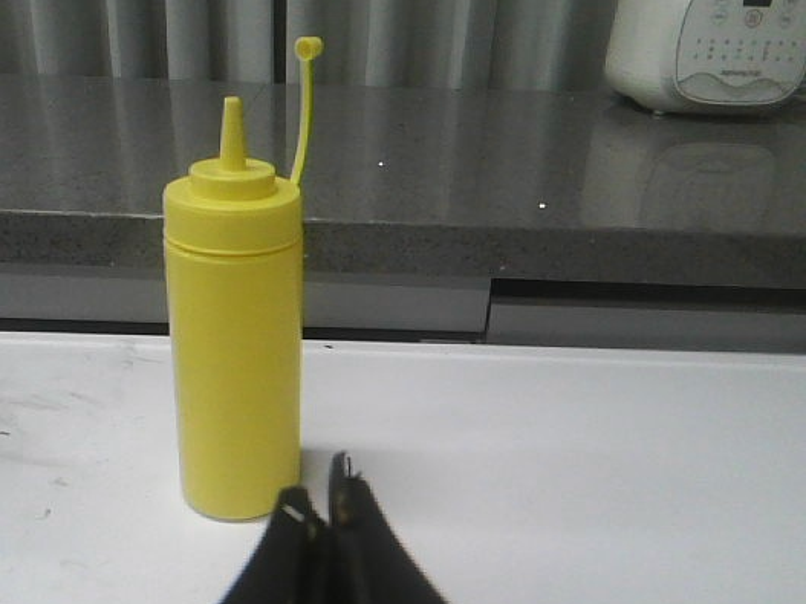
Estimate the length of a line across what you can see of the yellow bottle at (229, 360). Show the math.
Physical size ≈ 18.9 cm
Edge pixels: (221, 517), (243, 122)
Size in the image = √((243 - 221)² + (517 - 122)²) = 396 px
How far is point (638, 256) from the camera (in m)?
0.511
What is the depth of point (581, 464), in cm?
42.9
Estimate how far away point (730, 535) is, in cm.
37.7
